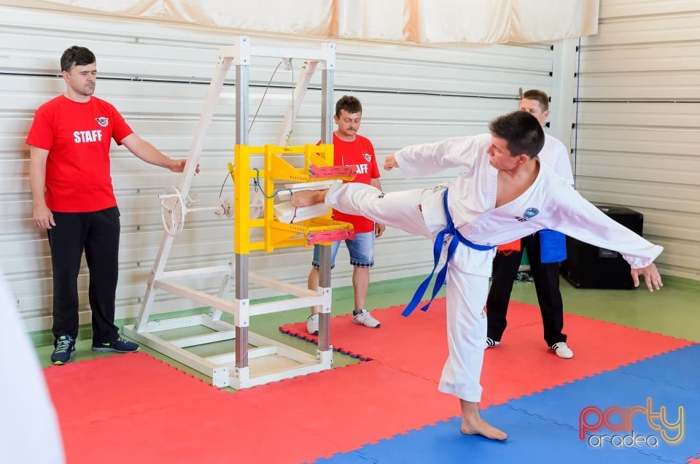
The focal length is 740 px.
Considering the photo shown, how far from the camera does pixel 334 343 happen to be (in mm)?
5113

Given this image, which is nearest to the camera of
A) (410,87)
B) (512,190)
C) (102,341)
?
(512,190)

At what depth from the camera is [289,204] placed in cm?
428

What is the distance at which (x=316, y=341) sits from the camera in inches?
203

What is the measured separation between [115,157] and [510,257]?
109 inches

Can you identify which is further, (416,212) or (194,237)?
(194,237)

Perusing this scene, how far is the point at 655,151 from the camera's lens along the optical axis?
7477 mm

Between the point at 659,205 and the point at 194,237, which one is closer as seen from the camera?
the point at 194,237

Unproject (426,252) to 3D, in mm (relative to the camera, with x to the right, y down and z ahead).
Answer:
(744, 203, 7227)

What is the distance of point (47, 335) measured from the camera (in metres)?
4.90

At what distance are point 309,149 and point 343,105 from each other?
3.18 ft

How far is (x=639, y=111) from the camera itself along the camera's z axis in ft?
24.9

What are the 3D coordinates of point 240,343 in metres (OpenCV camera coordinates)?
(-0.62, 0.64, 4.23)

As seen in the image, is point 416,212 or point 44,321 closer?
point 416,212

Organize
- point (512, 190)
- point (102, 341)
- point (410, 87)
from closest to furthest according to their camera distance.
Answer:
point (512, 190) → point (102, 341) → point (410, 87)

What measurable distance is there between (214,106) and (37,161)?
1.09 m

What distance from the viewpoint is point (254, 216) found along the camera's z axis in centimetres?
471

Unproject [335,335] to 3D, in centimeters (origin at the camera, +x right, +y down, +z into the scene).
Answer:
(-11, 74, 530)

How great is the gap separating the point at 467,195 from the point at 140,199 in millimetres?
2720

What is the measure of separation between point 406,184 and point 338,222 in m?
2.62

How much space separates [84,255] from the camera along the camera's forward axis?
16.5 ft

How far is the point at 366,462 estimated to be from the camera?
10.8ft

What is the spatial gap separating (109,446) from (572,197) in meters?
2.40
